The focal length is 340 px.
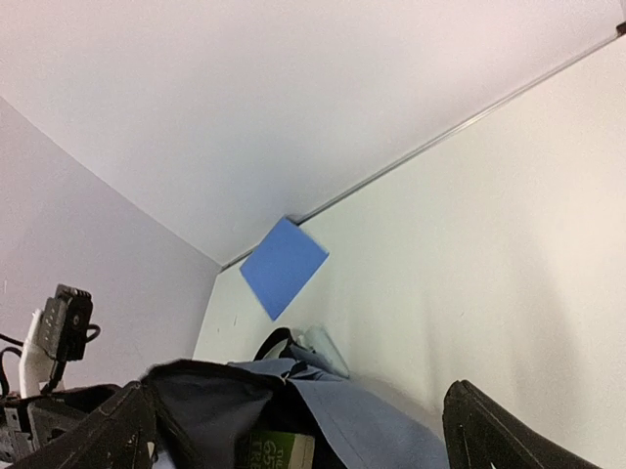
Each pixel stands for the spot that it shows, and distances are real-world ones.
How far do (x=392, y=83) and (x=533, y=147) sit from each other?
0.262 metres

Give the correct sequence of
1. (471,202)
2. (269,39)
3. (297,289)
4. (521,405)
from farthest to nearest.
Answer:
1. (297,289)
2. (269,39)
3. (471,202)
4. (521,405)

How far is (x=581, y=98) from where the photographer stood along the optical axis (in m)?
0.355

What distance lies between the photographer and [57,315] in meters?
0.188

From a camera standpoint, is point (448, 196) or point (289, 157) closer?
point (448, 196)

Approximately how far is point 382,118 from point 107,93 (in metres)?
0.569

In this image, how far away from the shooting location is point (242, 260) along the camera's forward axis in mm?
892

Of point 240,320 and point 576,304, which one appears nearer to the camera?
point 576,304

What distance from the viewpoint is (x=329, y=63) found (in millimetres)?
521

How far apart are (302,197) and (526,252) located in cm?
50.1

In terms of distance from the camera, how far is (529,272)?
30.9 centimetres

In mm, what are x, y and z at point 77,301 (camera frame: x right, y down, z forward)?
(-165, 48, 203)

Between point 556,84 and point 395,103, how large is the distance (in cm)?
29.0

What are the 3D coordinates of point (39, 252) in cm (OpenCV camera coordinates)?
(-57.9, 3.8, 57.6)

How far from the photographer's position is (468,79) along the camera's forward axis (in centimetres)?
50.2

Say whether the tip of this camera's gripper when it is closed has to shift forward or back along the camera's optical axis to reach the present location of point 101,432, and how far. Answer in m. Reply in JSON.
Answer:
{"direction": "back", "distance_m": 0.031}

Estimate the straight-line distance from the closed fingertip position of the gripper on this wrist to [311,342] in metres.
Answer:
0.371

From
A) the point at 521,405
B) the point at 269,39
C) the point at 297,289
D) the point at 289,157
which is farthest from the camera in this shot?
the point at 289,157

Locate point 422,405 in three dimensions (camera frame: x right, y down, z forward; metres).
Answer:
(0.124, 0.181, 0.313)

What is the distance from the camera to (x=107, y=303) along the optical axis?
2.162 feet

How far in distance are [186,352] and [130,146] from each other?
507 millimetres

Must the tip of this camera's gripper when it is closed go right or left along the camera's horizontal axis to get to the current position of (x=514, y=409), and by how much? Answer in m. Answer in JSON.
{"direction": "right", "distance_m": 0.189}

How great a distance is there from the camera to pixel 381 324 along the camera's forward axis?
0.420 m

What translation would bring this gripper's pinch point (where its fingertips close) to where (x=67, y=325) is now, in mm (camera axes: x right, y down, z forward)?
(-172, 13, 99)

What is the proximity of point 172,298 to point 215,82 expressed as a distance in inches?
20.78

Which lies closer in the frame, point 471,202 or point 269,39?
point 471,202

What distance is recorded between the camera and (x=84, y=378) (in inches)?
21.29
